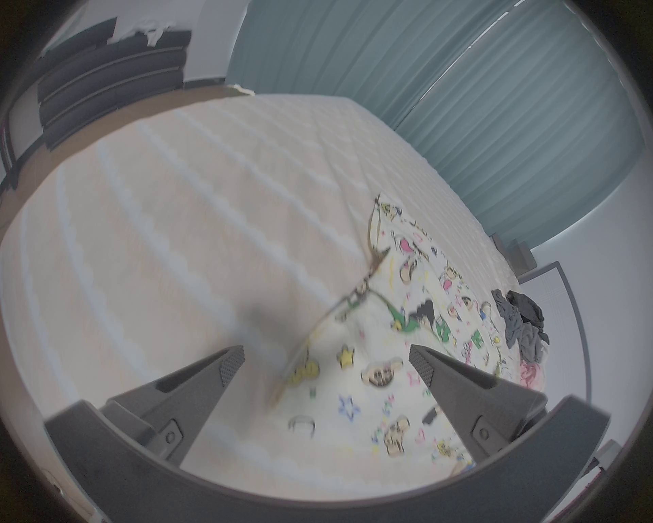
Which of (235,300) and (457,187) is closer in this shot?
(235,300)

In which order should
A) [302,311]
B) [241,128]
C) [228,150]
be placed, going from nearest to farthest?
[302,311] → [228,150] → [241,128]

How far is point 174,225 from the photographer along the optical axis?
13.4 centimetres

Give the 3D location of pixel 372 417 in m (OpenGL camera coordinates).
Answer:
(0.044, -0.150, -0.131)

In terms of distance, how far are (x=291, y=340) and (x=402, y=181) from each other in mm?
494

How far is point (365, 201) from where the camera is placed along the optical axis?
292mm

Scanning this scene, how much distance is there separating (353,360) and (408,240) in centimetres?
22.6

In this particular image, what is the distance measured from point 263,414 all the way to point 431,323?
0.781 feet

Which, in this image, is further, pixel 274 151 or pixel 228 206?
pixel 274 151

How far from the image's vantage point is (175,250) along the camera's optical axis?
0.413 feet

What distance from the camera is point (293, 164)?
25.4 centimetres

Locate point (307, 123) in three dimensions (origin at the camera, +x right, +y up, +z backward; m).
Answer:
(-0.046, 0.334, -0.358)

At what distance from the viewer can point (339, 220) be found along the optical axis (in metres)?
0.236

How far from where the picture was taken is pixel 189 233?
0.138m

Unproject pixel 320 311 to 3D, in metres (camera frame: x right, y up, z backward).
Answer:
(-0.006, -0.048, -0.166)

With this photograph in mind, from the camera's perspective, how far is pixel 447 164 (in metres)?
1.047

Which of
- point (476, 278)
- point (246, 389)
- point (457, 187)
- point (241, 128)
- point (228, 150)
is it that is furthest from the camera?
point (457, 187)

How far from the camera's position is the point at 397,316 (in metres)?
0.202

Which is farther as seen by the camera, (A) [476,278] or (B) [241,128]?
(A) [476,278]

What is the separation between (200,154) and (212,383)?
26.0cm

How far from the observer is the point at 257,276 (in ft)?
0.505

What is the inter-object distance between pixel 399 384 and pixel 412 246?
0.714 feet

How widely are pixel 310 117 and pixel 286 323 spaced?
1.614ft
